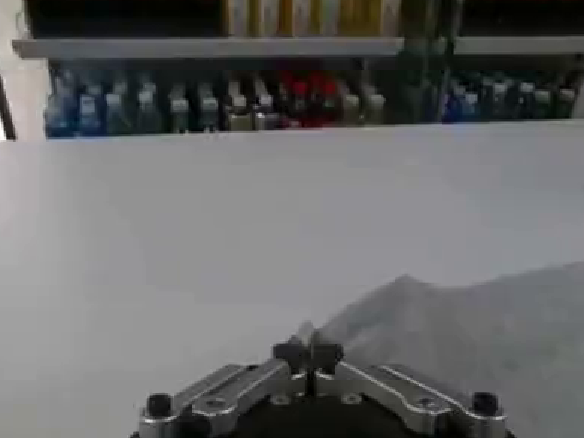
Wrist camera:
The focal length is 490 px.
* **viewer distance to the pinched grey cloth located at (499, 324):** 24 centimetres
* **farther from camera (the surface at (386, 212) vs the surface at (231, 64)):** The surface at (231, 64)
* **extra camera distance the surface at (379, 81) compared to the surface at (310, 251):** 109 centimetres
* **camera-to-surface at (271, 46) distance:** 114 centimetres
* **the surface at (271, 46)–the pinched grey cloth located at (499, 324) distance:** 102 centimetres
